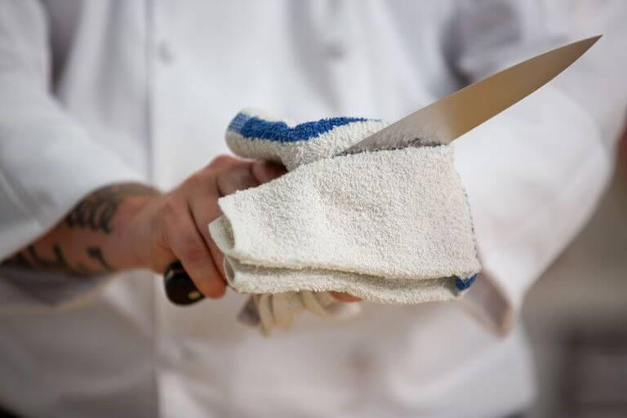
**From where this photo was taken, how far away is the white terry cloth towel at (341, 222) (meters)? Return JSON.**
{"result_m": 0.568}

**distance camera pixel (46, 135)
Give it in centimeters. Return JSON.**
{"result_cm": 80.1}

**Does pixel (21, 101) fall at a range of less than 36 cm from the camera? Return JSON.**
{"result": false}

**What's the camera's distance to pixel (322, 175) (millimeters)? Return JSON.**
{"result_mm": 565}

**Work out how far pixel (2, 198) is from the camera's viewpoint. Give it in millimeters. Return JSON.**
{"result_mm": 802}

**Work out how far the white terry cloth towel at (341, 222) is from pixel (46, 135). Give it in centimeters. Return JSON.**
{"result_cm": 35.9}

